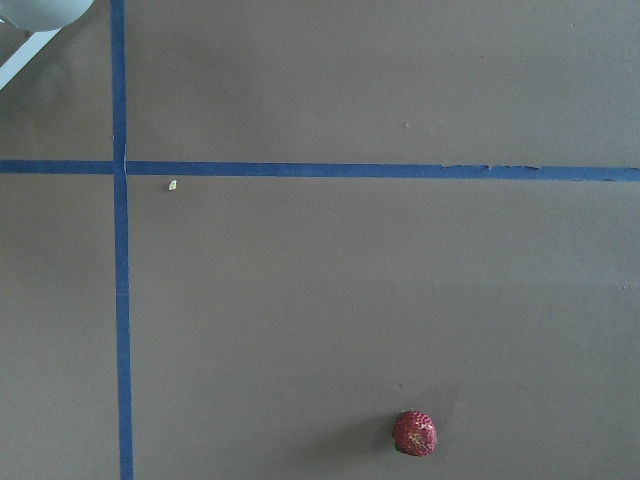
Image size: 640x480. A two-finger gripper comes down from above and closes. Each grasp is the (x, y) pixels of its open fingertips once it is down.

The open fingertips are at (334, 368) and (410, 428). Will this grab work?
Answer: No

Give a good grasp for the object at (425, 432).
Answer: [[377, 438], [443, 414]]

